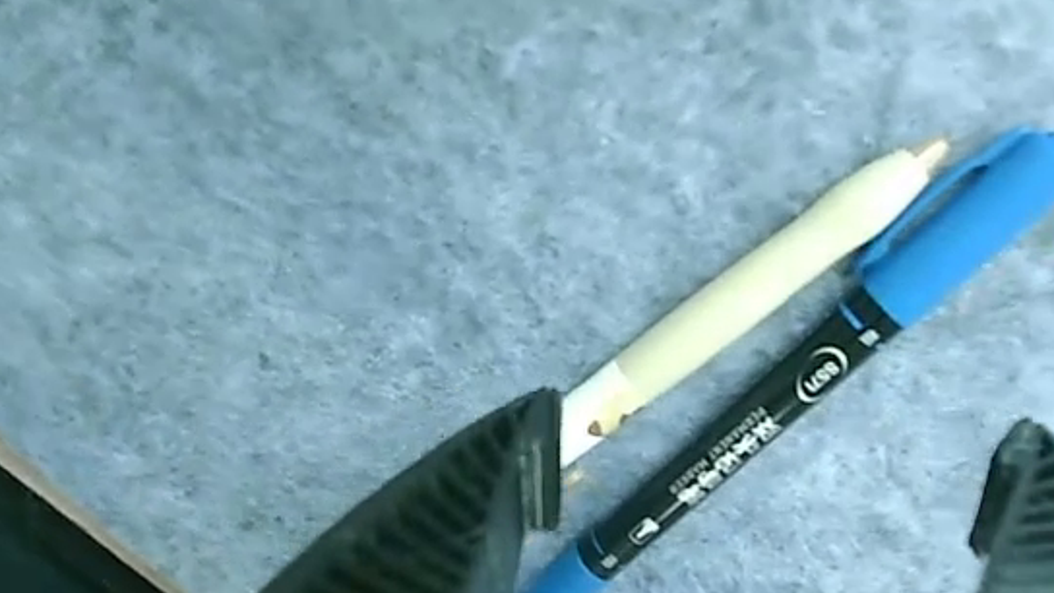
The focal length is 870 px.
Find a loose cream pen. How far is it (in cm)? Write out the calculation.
Pixel: (756, 295)
Opposite edges: (727, 268), (765, 318)
Span in pixels = sqrt((765 - 727)^2 + (318 - 268)^2) = 63 px
True span: about 1.1 cm
Distance = focal length * true span / span in pixels = 870 * 1.1 / 63 = 15.2 cm
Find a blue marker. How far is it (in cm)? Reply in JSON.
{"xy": [888, 299], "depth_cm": 15.0}
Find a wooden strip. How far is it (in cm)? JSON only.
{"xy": [93, 531], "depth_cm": 17.6}
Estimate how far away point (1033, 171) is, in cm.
14.6
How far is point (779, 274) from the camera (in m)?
0.15
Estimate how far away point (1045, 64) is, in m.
0.15
